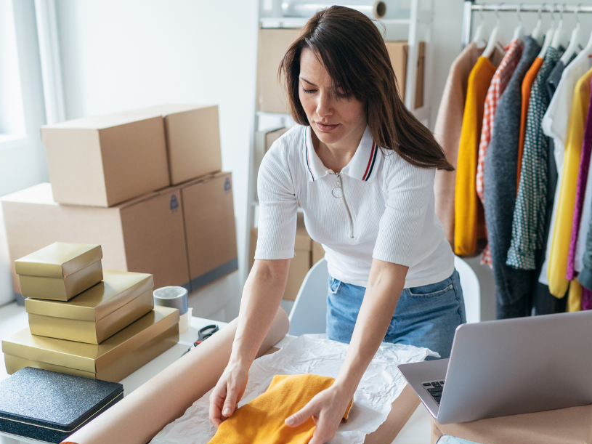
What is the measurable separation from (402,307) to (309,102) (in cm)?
49

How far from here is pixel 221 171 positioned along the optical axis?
254 centimetres

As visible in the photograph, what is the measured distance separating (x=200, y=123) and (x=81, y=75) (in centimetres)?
122

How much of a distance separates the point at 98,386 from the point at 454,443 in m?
0.64

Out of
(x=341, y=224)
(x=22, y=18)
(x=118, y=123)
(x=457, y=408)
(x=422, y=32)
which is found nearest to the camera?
(x=457, y=408)

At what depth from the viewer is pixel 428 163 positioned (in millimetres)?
1131

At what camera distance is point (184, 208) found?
2.31m

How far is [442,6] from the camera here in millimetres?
2538

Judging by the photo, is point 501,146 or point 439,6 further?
point 439,6

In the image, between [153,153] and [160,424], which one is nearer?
[160,424]

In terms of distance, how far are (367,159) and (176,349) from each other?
0.61 m

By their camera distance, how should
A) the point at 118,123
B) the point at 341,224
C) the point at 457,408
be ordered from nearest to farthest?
1. the point at 457,408
2. the point at 341,224
3. the point at 118,123

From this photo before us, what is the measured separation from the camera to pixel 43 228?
7.12ft

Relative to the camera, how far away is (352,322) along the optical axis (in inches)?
54.9

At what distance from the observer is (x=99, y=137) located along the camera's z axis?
1.93m

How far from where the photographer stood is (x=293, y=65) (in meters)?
1.15

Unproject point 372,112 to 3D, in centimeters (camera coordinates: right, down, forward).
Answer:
(13, -19, 113)

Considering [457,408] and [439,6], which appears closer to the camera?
[457,408]

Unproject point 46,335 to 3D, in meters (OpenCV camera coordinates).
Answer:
(-0.50, 0.23, 1.28)

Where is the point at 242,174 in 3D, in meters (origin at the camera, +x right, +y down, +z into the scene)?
(-0.25, -0.22, 3.06)

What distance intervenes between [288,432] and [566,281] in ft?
4.83

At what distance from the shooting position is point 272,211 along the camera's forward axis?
1222 mm

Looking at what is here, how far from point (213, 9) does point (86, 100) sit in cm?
86
